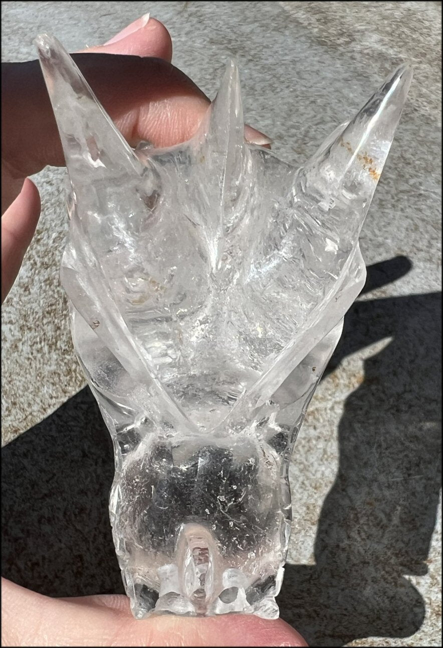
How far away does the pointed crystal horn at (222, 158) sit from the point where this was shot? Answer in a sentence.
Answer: The pointed crystal horn at (222, 158) sits about 6.9 inches away.
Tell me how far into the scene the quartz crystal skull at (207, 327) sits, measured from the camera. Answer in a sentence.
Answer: I'd say 7.3 inches.
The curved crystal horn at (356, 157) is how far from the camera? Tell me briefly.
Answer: Depth: 6.8 inches.
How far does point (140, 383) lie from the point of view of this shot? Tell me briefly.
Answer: 7.1 inches from the camera.
